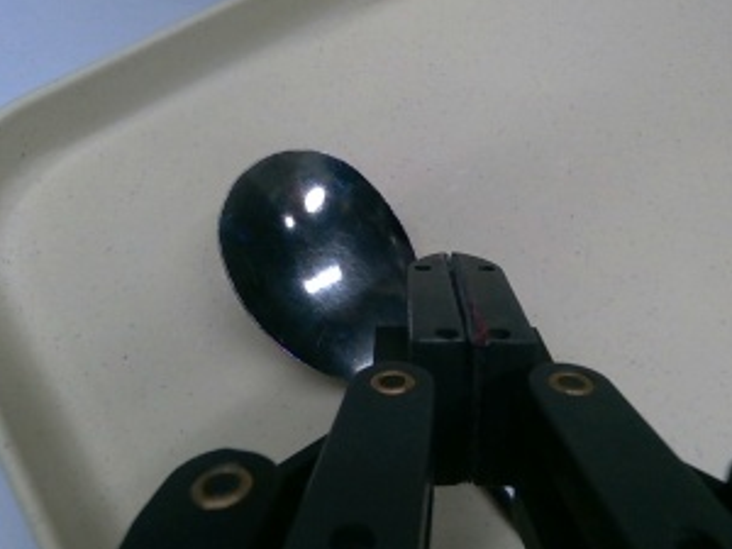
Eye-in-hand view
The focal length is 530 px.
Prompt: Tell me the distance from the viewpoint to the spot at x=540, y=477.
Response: roughly 69 millimetres

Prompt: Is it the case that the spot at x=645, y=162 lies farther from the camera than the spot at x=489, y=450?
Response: yes

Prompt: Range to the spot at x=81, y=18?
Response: roughly 151 millimetres

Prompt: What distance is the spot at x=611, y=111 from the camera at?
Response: roughly 134 millimetres

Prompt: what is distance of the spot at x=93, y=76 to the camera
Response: roughly 126 millimetres

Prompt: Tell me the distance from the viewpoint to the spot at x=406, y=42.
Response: roughly 142 millimetres

